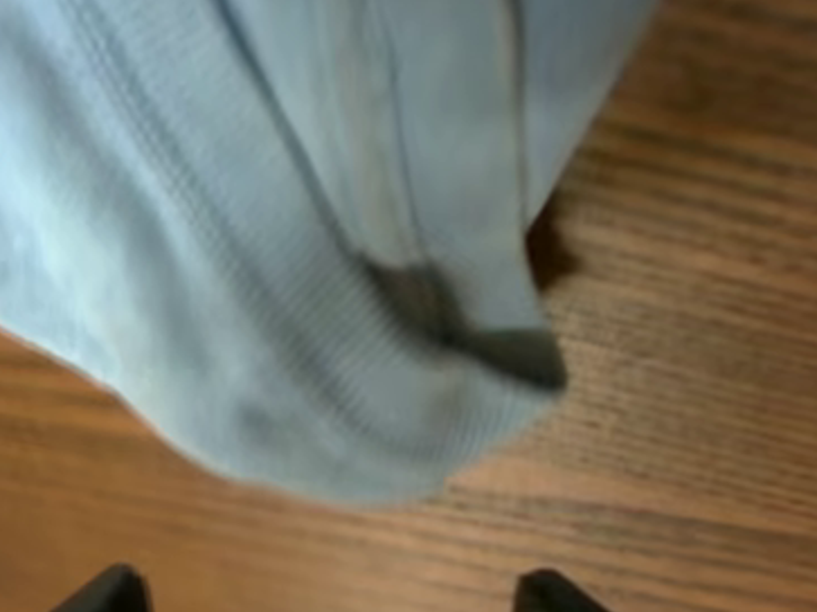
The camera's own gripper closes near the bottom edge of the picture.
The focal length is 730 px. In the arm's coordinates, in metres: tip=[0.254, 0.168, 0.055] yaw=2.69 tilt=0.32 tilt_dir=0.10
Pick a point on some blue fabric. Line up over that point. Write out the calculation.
Blue fabric: pixel (212, 140)
Going straight down, the gripper lands at: (404, 381)
Offset right in the image ≈ -0.035 m
Offset up in the image ≈ 0.042 m
Image right, in the arm's axes = (cos(yaw), sin(yaw)) = (cos(2.69), sin(2.69)) = (-0.900, 0.436)
Image up, in the arm's axes = (-sin(yaw), cos(yaw)) = (-0.436, -0.900)
Move = offset right · image right + offset up · image up = -0.035 · (-0.900, 0.436) + 0.042 · (-0.436, -0.900) = (0.013, -0.053) m
Goal = tip + move = (0.254, 0.168) + (0.013, -0.053) = (0.267, 0.115) m
Length of the move = √(0.013² + (-0.053)²) = 0.055 m
Lined up to begin with (within 0.02 m)? 0.055 ≥ 0.02, so no
